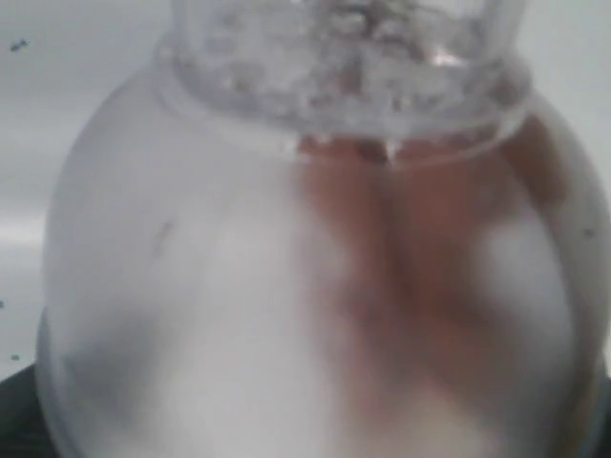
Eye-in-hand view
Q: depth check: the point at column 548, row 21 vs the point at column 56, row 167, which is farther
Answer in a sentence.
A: My answer is the point at column 56, row 167.
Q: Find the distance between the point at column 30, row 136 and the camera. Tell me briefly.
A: Roughly 34.1 centimetres.
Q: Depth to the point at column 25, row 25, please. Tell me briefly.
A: Estimated at 30.4 centimetres.
